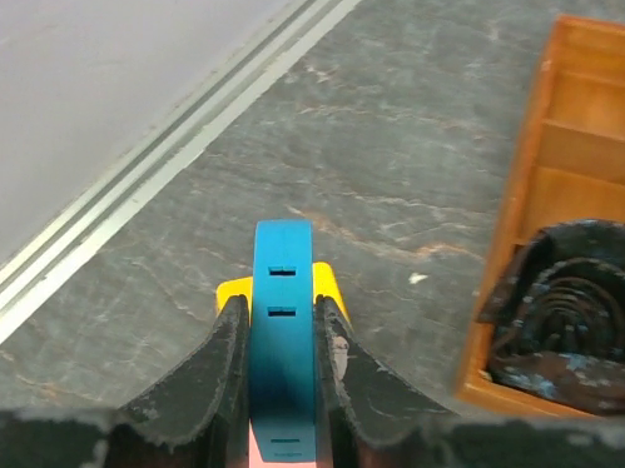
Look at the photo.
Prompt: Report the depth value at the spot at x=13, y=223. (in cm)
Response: 41.4

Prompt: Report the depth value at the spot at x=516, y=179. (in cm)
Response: 32.5

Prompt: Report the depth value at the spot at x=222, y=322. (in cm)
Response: 12.2

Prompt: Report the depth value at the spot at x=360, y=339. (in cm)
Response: 34.1

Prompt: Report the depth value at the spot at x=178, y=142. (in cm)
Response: 42.8

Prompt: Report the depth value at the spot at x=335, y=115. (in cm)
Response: 41.0

